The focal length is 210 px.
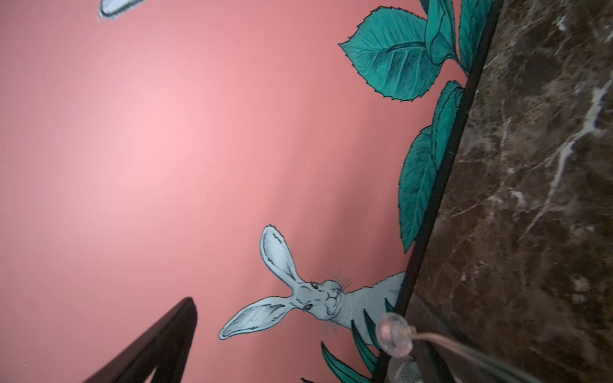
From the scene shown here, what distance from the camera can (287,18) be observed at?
0.32 metres

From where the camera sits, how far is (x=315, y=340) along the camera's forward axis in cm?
36.6

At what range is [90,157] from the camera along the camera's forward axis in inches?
9.82

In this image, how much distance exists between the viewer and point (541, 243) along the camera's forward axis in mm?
260

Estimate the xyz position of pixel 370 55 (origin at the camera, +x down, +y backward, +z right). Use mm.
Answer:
(-209, -369, 120)

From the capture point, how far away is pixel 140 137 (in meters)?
0.27

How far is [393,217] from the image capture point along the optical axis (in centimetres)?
40.8

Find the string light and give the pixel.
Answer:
(393, 334)

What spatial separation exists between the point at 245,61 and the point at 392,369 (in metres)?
0.47

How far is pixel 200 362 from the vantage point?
0.995 feet

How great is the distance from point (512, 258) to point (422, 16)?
40.5 centimetres

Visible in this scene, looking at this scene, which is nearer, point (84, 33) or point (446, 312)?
point (84, 33)

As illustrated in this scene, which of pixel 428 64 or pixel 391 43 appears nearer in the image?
pixel 391 43

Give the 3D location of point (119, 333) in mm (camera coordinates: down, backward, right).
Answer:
(173, -268, -227)

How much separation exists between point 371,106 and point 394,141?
7.6 cm

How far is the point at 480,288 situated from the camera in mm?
296

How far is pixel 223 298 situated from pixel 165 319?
26.1 centimetres

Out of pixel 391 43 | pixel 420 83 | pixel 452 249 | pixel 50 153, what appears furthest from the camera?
pixel 420 83
